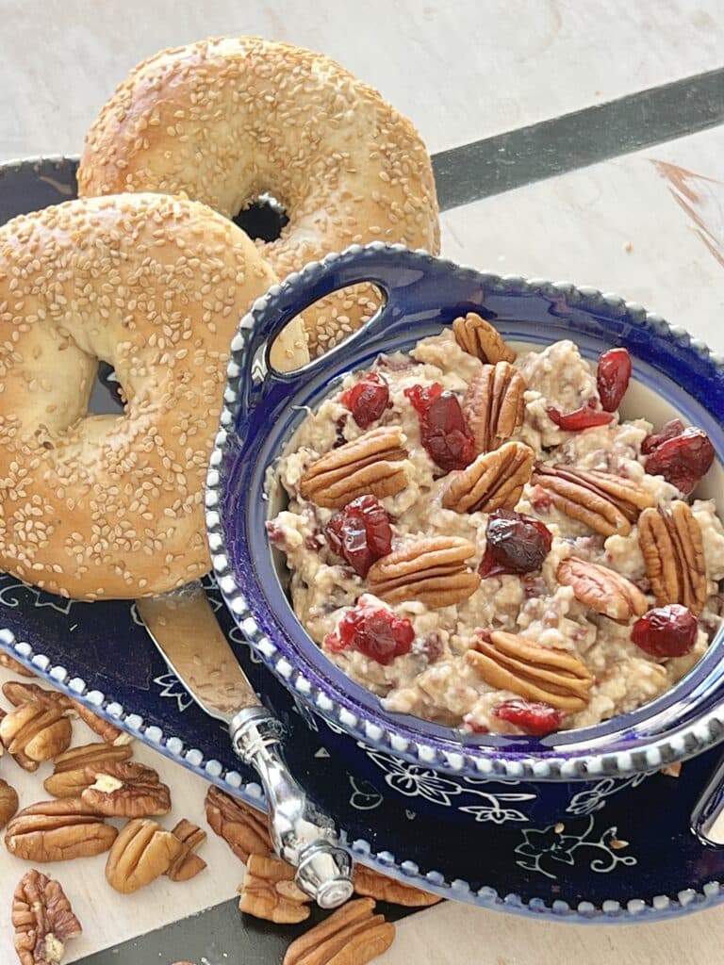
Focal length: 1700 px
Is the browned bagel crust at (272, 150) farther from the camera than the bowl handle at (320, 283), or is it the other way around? browned bagel crust
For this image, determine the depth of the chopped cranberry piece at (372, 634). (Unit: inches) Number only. 15.5
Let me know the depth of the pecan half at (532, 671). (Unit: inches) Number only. 15.3
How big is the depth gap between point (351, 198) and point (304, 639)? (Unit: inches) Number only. 3.5
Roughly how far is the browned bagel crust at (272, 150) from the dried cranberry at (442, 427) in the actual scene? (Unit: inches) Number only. 4.9
